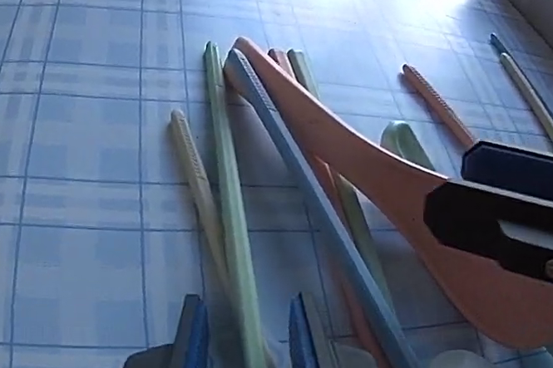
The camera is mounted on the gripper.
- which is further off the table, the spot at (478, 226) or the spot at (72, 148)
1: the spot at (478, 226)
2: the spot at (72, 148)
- 1
